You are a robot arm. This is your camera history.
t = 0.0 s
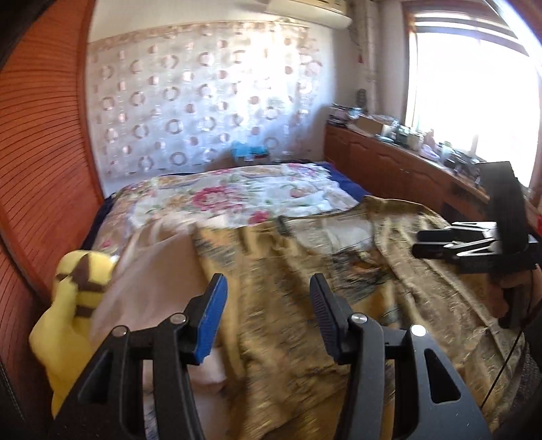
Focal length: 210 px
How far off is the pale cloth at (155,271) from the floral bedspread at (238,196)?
33.7 in
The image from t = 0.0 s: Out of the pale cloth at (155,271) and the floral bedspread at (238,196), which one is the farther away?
The floral bedspread
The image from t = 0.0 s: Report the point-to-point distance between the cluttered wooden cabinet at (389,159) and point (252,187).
44.5 in
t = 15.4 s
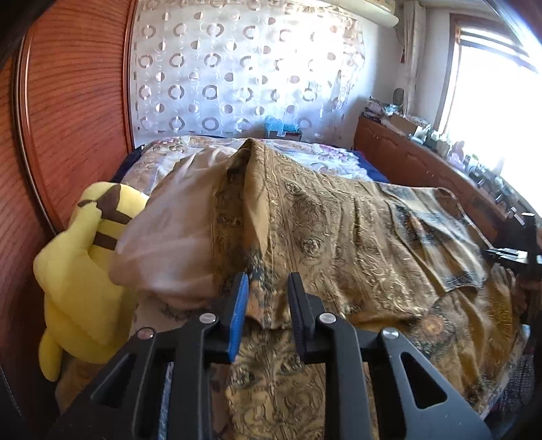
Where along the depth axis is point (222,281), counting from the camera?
6.2 in
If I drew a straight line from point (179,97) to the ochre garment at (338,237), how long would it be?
76.7 in
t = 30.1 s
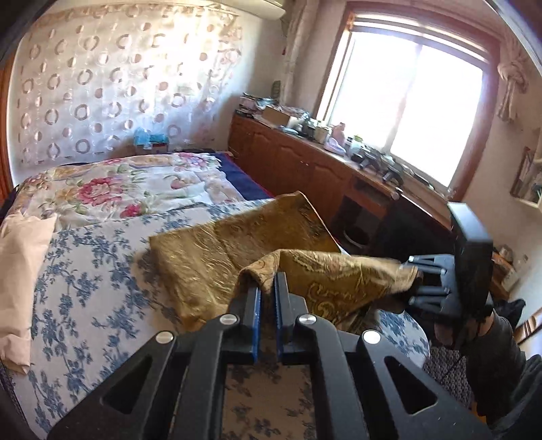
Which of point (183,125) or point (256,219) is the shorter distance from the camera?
Point (256,219)
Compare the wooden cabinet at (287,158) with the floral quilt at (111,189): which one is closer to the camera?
The floral quilt
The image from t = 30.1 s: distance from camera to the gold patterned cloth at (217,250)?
11.5 in
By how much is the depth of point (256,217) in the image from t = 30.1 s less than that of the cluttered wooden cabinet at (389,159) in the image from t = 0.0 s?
41.2 in
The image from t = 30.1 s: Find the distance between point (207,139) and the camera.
78.2 in
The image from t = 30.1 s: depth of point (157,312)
8.0 in
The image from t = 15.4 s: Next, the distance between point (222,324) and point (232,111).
78.7 in
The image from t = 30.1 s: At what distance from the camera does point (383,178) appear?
45.0 in
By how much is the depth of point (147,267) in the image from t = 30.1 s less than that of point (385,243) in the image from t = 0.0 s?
2.9 in
